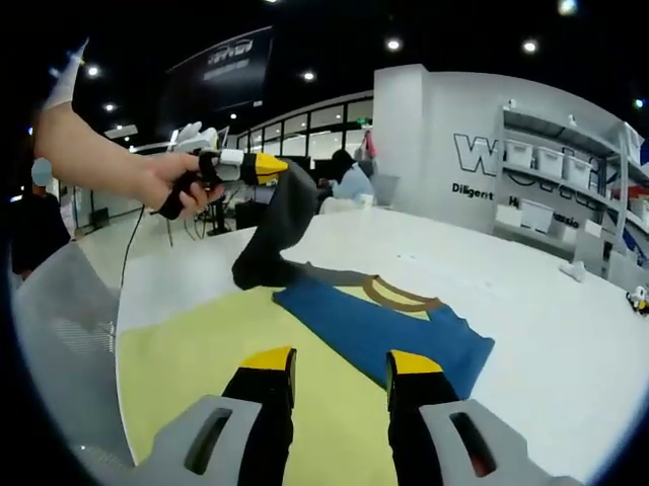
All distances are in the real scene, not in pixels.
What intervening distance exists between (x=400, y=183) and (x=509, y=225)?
4.639 feet

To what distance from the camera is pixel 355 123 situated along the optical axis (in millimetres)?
3356

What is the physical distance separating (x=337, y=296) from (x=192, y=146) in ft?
1.06

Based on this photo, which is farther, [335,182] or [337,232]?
[335,182]

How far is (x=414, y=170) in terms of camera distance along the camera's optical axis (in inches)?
90.87

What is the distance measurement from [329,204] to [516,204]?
2.13 m

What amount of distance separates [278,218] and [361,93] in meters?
3.88

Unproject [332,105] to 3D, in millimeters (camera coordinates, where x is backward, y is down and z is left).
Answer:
(-3530, -2944, 85)

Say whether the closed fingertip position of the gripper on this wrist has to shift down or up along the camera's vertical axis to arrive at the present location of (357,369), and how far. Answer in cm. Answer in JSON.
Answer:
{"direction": "down", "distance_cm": 6.6}

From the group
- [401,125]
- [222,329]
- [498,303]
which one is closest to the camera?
[222,329]

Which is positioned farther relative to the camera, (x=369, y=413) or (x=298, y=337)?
(x=298, y=337)

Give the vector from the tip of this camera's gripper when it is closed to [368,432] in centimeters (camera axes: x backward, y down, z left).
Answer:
(-0.4, 9.4, -1.6)

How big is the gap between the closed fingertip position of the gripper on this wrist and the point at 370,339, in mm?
128

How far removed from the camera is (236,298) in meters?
0.31

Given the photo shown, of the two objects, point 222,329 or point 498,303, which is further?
point 498,303

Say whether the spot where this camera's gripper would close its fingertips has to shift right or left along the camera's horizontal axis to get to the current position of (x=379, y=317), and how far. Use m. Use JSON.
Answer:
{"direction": "right", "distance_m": 0.048}

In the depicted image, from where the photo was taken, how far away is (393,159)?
2417mm

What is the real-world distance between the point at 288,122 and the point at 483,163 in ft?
14.46

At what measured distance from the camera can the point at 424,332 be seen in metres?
0.25

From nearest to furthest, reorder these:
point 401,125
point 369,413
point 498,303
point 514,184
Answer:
point 369,413, point 498,303, point 514,184, point 401,125

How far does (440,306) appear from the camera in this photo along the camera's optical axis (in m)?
0.30

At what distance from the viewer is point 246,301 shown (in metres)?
0.30

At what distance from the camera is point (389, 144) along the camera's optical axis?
7.837 ft

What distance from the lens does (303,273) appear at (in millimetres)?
396

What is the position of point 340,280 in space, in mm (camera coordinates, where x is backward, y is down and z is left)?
(-380, 48, -7)

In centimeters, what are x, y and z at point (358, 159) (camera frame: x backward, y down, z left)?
(-255.5, -121.0, -28.3)

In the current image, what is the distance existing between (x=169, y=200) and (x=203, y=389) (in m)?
0.24
